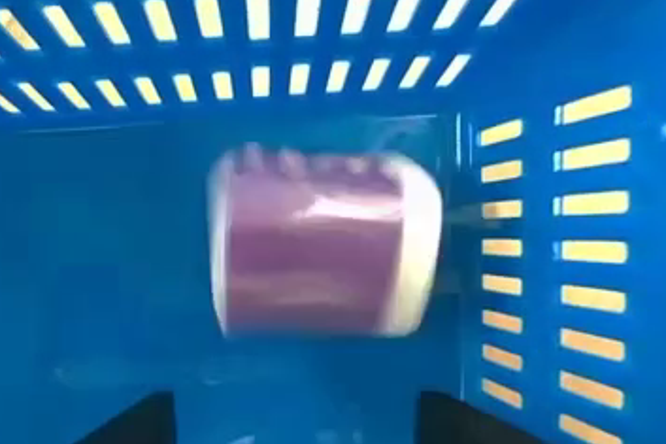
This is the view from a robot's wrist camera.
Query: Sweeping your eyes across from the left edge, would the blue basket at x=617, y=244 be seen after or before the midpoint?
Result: After.
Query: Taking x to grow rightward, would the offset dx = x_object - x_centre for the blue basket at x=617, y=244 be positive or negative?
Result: Positive.
